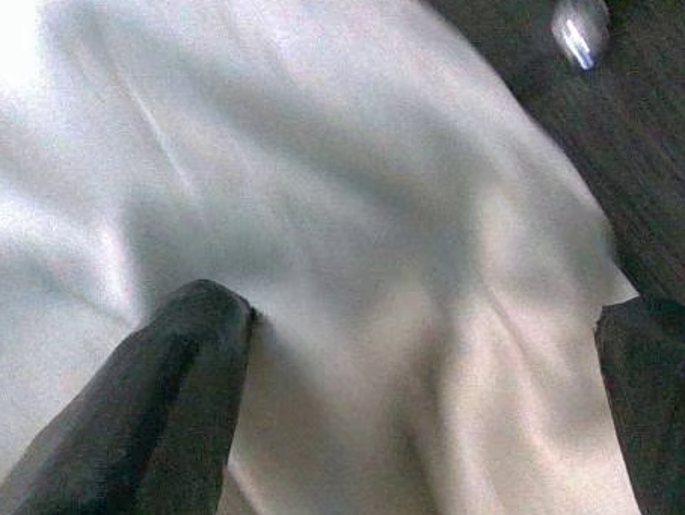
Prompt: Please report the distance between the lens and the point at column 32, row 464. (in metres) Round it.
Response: Roughly 0.06 metres from the viewpoint.

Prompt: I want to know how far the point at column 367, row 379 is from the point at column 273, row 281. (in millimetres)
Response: About 25 millimetres.

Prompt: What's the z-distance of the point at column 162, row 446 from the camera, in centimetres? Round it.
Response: 7 centimetres or so.

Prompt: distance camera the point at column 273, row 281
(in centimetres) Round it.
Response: I'd say 10 centimetres.

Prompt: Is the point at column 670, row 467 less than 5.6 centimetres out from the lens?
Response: no

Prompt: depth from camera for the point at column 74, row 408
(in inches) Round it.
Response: Roughly 3 inches.

